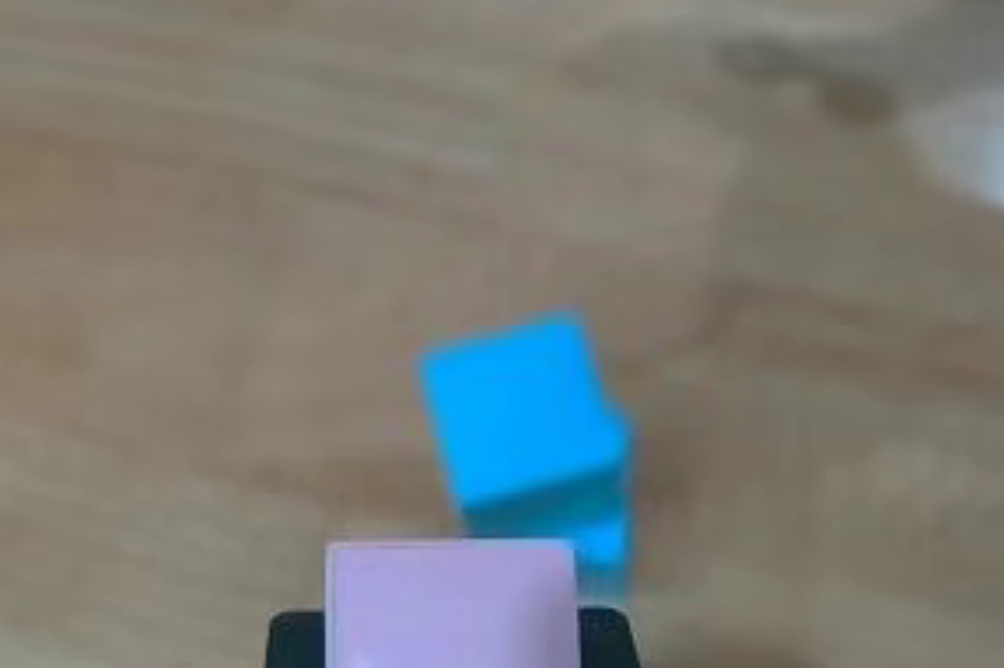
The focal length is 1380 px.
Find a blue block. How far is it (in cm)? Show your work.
Pixel: (536, 445)
Edges: (448, 489), (627, 438)
Span in pixels = sqrt((627 - 448)^2 + (489 - 438)^2) = 186 px
Real span ≈ 3.2 cm
Depth = focal length * real span / span in pixels = 1380 * 3.2 / 186 = 23.7 cm
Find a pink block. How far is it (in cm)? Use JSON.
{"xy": [453, 638], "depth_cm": 16.4}
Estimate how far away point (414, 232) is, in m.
0.333
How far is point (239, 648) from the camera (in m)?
0.295
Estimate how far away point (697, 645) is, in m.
0.279
